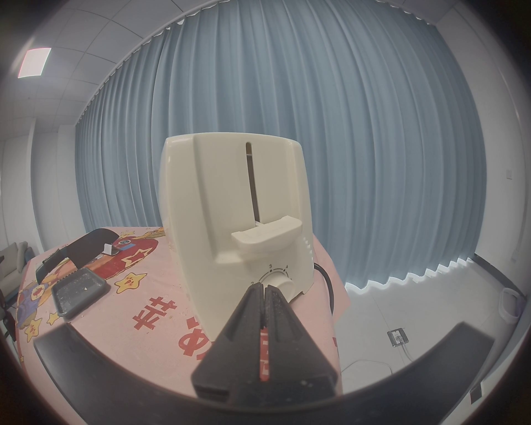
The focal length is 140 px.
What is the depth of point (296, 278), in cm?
12.6
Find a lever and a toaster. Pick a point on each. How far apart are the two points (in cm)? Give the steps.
Lever: at (267, 236), depth ≈ 8.3 cm
Toaster: at (211, 221), depth ≈ 8.3 cm
Offset across the image ≈ 3.5 cm
Depth offset = 8.3 − 8.3 = 0.0 cm
Total distance = √(offset across the image² + depth offset²) = √(3.5² + 0.0²) = 3.5 cm
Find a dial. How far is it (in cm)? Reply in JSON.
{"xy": [277, 282], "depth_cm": 9.9}
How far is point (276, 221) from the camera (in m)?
0.10
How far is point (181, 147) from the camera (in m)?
0.07
